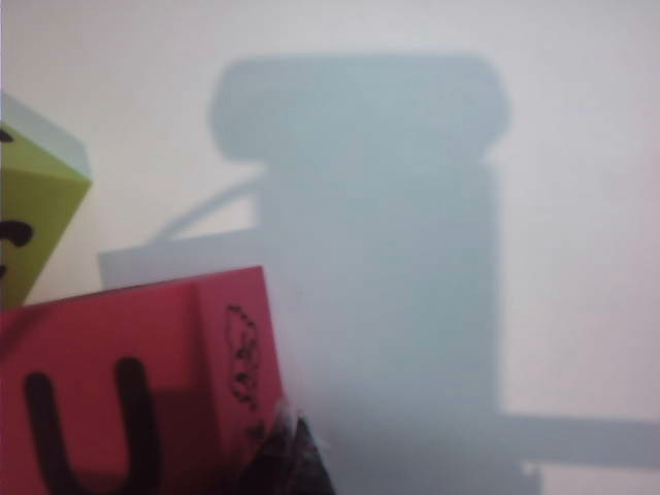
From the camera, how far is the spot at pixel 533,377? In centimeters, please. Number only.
13.2
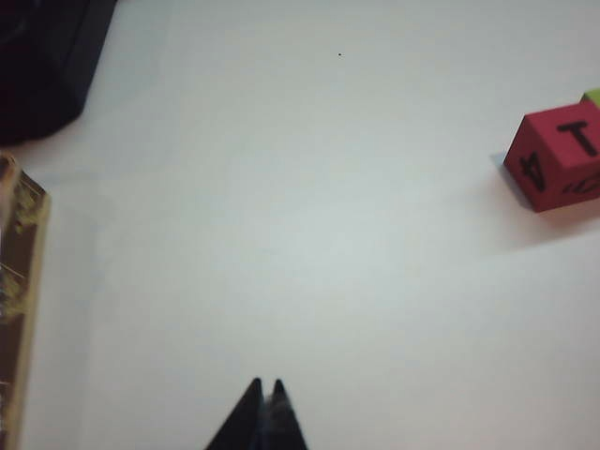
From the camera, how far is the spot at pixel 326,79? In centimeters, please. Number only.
41.2
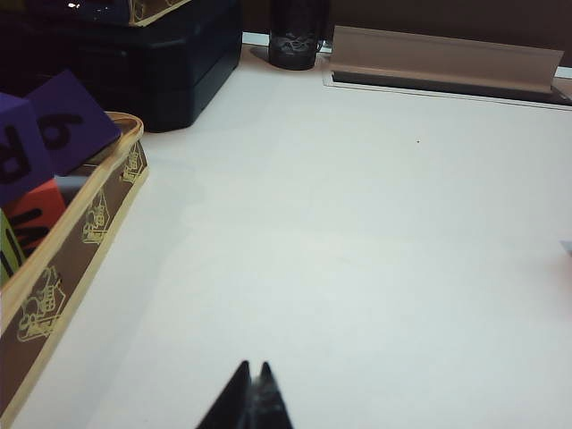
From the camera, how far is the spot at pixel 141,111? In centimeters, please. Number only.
40.9
